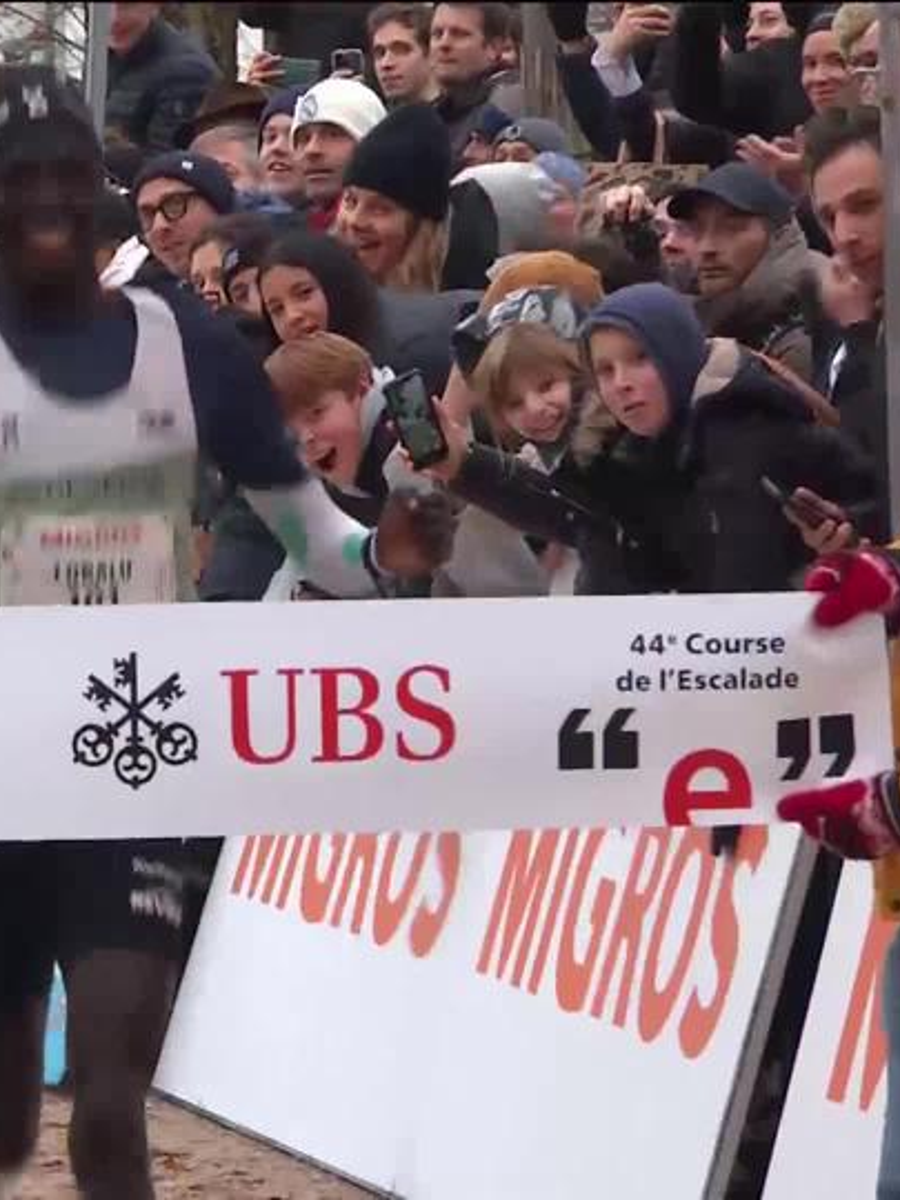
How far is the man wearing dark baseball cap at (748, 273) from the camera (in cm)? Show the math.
Opposite edges: (703, 174), (814, 384)
Actual size ≈ 43.9 cm
Size in pixels = sqrt((814 - 703)^2 + (384 - 174)^2) = 238 px
Focal length ≈ 7110 px
Distance = focal length * actual size / size in pixels = 7110 * 43.9 / 238 = 1311.5 cm
